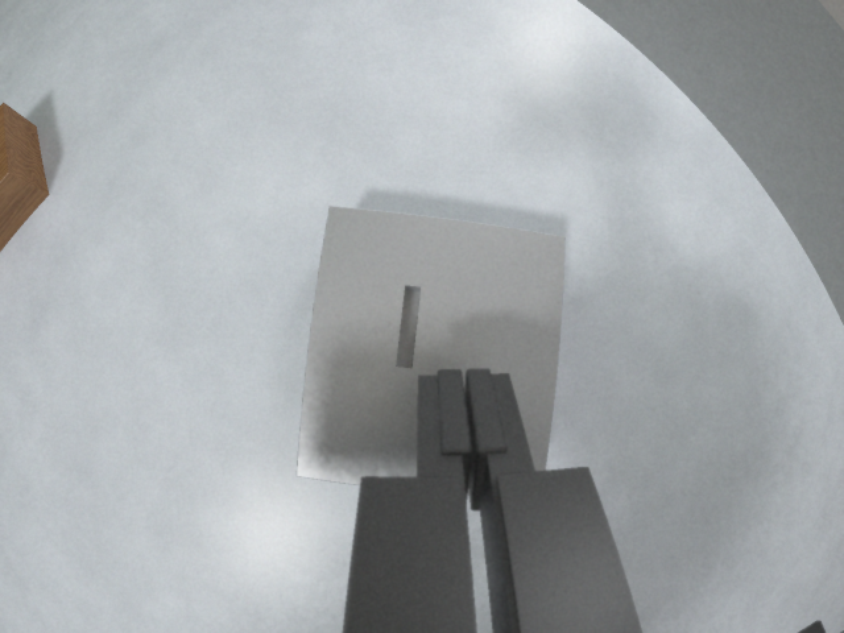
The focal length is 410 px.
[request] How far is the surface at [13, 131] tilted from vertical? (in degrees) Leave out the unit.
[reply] 0
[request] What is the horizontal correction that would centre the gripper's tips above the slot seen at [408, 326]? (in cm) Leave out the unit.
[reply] 2.8
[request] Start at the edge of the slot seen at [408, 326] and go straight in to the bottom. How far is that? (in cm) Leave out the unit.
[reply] 1.0
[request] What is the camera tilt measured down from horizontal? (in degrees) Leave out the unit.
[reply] 83
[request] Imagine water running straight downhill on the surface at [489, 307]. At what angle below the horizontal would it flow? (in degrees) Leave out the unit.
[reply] 0
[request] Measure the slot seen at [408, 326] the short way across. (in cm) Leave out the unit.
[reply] 0.6
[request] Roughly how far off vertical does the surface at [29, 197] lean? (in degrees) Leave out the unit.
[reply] 0
